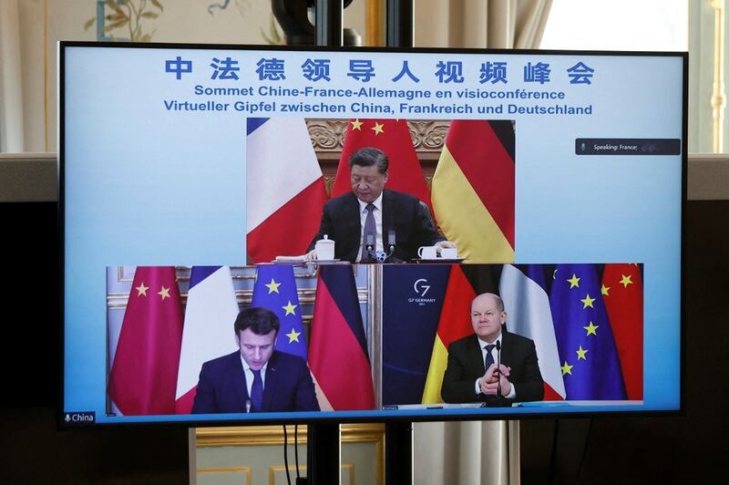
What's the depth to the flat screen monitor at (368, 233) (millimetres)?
That's 2773 mm.
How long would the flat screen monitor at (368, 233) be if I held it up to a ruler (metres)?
Around 1.430 m, longest side.
